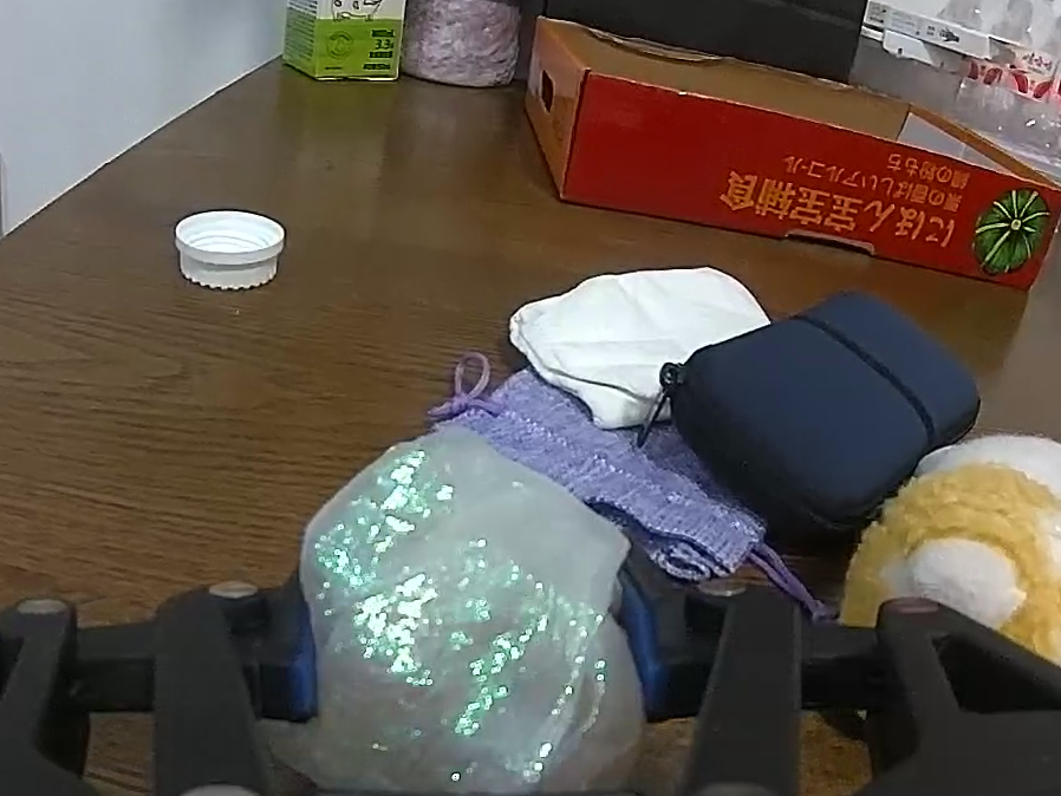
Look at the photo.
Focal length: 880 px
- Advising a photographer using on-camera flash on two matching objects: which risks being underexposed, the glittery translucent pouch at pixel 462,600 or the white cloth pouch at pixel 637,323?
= the white cloth pouch
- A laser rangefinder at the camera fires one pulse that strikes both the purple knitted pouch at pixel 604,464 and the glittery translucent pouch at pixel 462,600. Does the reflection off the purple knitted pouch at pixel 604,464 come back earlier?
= no
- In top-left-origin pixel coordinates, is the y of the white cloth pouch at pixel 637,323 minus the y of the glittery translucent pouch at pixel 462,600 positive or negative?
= negative
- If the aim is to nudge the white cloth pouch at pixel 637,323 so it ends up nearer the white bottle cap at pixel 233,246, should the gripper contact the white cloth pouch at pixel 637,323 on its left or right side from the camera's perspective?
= right
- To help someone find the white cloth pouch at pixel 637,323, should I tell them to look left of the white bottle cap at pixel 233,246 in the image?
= no
